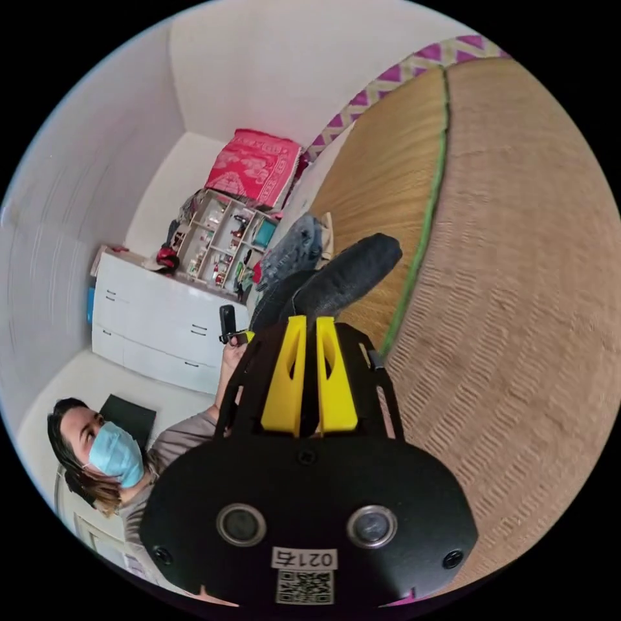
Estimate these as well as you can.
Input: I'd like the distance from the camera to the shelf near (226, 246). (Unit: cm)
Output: Approximately 227.4 cm.
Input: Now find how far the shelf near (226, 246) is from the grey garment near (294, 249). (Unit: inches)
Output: Around 84.2 in.
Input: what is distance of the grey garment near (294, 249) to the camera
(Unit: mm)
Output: It's 618 mm away.
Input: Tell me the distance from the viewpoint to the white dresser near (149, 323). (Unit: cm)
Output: 164.1 cm from the camera.
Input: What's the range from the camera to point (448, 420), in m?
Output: About 0.184 m from the camera.
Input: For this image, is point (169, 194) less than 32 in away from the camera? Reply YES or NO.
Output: NO
